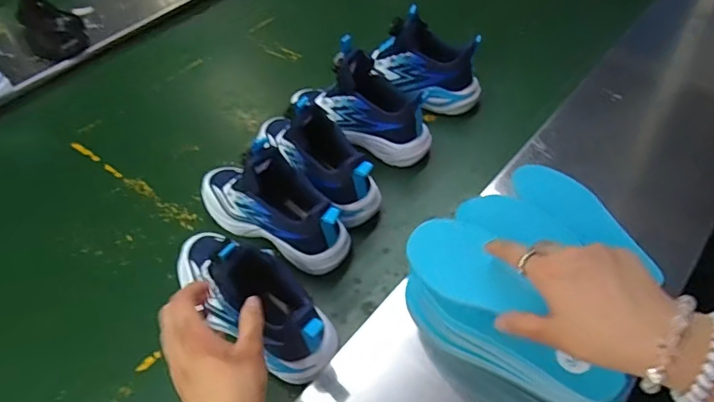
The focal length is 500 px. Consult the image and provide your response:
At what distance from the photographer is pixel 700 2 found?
998 millimetres

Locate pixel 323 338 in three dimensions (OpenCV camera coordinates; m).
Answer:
(-0.034, 0.140, 0.508)

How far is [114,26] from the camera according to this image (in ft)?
3.240

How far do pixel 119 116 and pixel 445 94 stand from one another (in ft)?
2.058

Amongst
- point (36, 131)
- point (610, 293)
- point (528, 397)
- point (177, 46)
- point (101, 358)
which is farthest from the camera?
point (177, 46)

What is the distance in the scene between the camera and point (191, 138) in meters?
1.036

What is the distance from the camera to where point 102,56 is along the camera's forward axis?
973mm

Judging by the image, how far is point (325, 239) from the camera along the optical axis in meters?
0.569

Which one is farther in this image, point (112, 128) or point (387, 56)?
point (112, 128)

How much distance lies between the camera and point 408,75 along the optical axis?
29.48 inches

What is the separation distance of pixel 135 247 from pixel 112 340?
13.0 cm

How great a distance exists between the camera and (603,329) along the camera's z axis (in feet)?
1.064

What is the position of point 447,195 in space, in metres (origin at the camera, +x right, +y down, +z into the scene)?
(0.123, -0.007, 0.676)

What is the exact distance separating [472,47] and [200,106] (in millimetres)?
592

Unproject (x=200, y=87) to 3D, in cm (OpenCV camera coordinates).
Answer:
(-32.2, -23.3, 103.0)

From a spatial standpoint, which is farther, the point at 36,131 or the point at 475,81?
the point at 36,131

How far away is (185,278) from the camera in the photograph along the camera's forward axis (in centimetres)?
57.6

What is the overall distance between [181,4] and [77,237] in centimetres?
55.0

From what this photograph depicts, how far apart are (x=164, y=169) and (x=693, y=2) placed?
111.5 centimetres

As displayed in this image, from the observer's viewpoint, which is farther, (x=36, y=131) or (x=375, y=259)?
(x=36, y=131)

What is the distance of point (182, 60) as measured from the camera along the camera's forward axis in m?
1.015

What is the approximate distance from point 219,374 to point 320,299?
212 mm

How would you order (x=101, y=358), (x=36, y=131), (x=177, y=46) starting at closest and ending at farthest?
(x=101, y=358)
(x=36, y=131)
(x=177, y=46)
